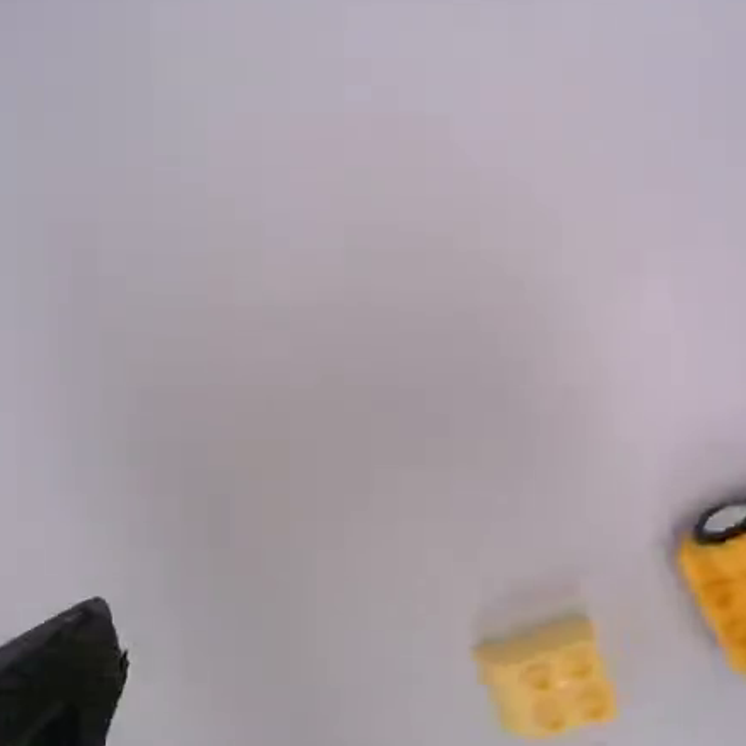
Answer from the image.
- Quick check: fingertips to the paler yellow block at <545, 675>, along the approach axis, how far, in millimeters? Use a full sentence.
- For the fingertips to be even with the paler yellow block at <545, 675>, the arm must advance 102 mm.
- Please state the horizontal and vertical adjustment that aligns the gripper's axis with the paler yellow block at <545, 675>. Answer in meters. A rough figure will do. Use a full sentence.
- The in-plane displacement from the gripper axis to the paler yellow block at <545, 675> amounts to 0.04 m to the right and 0.13 m down.
